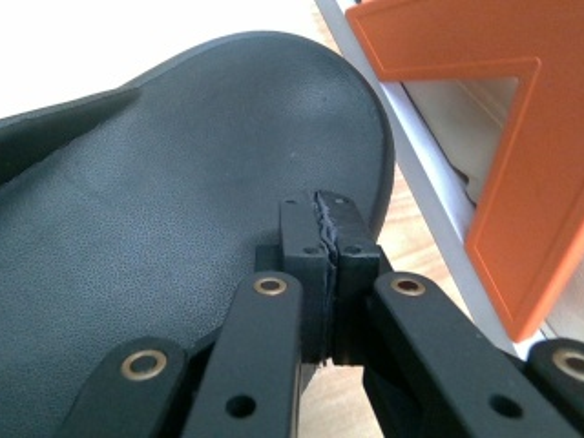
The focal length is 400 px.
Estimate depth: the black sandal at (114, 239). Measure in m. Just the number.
0.099
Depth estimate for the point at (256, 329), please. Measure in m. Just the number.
0.062
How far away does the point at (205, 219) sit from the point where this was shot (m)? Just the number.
0.109
